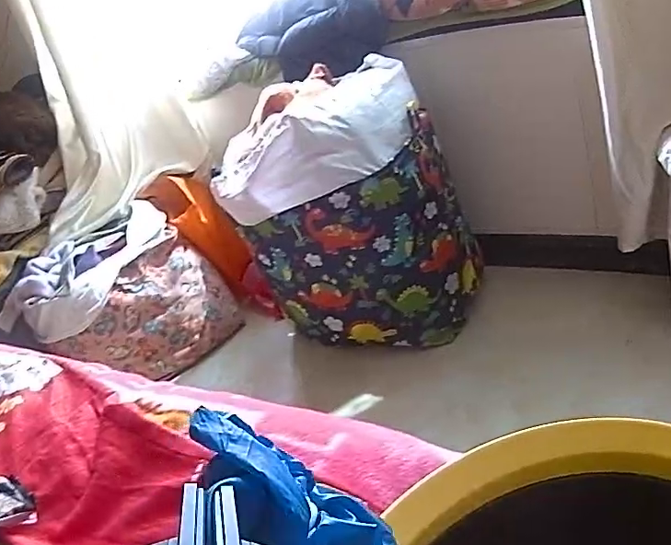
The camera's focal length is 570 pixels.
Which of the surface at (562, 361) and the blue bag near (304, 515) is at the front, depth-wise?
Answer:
The blue bag near (304, 515)
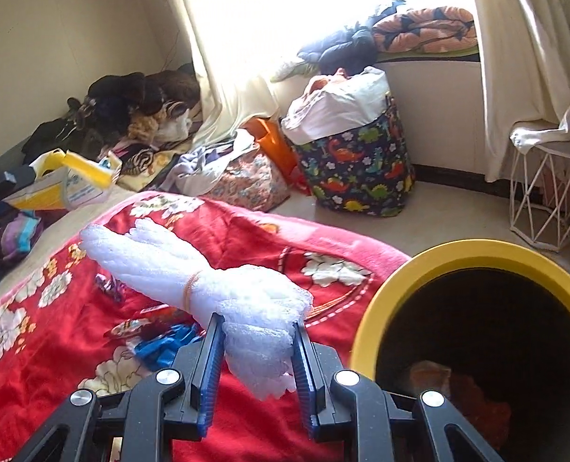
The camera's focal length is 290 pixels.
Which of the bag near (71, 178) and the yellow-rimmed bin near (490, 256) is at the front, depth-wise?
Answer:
The bag
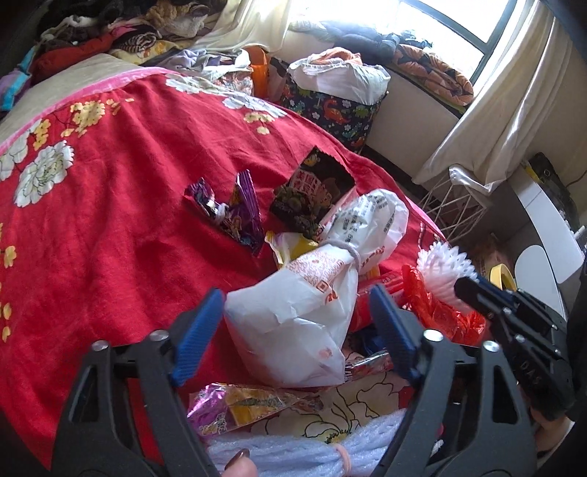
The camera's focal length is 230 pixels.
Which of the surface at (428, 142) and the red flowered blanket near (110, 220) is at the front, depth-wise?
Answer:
The red flowered blanket near (110, 220)
